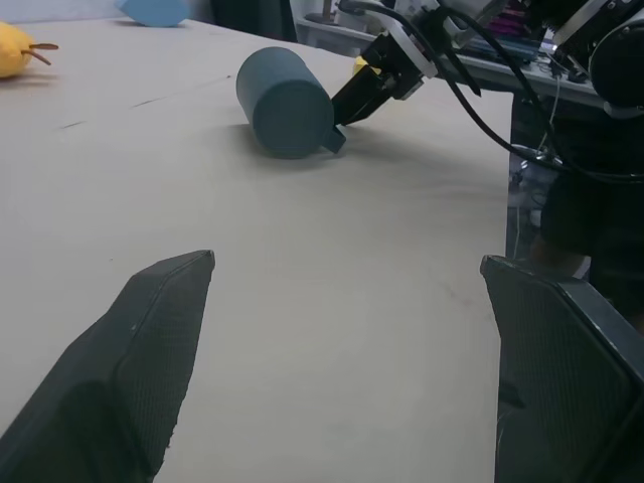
> The spot at pixel 261,156: how much farther than the spot at pixel 169,304? A rough figure will do. Reply in plain English.
by 29 centimetres
> Need the farther of the spot at pixel 549,233 and the spot at pixel 574,342 from the camera. Reply in plain English.
The spot at pixel 549,233 is the more distant one.
> For the log: distance between the spot at pixel 549,233 and the spot at pixel 574,342? A rough figure will do. Reply in plain English.
It comes to 94 centimetres.
> What is the Euclidean distance between the spot at pixel 261,156 and the spot at pixel 261,126? A rough figure will do. Reply in plain English.
Around 4 centimetres, point to point.
> Find the depth of the spot at pixel 261,126. A rough figure will do. Reply in plain English.
33 centimetres or so.
> What's the range from the camera to the spot at pixel 385,29? A rough figure will do. Reply in plain English.
That's 35 centimetres.
